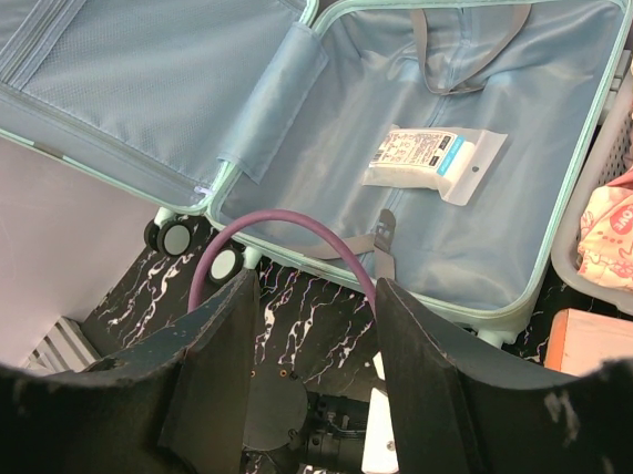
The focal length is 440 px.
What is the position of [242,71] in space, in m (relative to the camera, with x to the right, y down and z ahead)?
(-0.108, -0.241, 0.626)

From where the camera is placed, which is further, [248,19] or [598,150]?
[248,19]

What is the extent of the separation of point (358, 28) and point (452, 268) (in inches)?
16.78

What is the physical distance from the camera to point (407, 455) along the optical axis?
0.096 meters

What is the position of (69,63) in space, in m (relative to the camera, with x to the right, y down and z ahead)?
(-0.298, -0.209, 0.515)

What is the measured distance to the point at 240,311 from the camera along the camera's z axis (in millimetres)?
120

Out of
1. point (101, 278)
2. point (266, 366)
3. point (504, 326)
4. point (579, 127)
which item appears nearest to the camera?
point (266, 366)

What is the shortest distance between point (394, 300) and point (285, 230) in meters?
0.519

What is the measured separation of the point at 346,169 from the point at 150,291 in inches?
15.08

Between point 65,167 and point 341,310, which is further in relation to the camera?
point 65,167

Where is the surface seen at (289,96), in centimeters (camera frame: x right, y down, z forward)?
(-4.0, -20.8, 64.1)

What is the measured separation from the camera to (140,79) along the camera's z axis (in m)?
0.559

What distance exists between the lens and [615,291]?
0.342m

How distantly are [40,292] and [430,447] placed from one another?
845 mm

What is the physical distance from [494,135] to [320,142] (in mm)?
263

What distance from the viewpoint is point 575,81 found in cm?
54.4

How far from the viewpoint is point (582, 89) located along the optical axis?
53.4 centimetres

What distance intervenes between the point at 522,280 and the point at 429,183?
0.157 m

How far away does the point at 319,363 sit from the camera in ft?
1.768

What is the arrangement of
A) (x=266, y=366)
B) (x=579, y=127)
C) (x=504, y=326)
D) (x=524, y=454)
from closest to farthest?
(x=524, y=454)
(x=266, y=366)
(x=504, y=326)
(x=579, y=127)

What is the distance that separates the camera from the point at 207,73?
0.603 metres

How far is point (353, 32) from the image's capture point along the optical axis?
0.697 metres

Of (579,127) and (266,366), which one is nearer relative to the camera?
(266,366)
